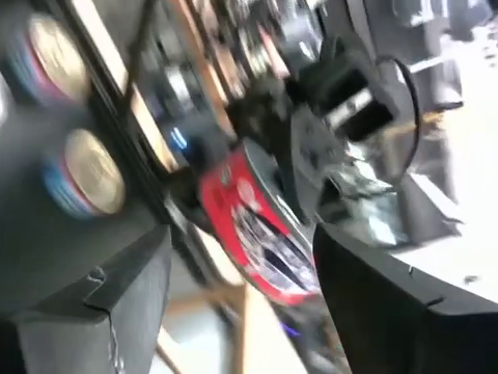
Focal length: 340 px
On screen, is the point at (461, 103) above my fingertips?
yes
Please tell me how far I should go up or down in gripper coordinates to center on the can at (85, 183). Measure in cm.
down 7.7 cm
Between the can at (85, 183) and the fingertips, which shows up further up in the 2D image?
the can at (85, 183)
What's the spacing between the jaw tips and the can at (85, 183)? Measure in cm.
approximately 31.6 cm
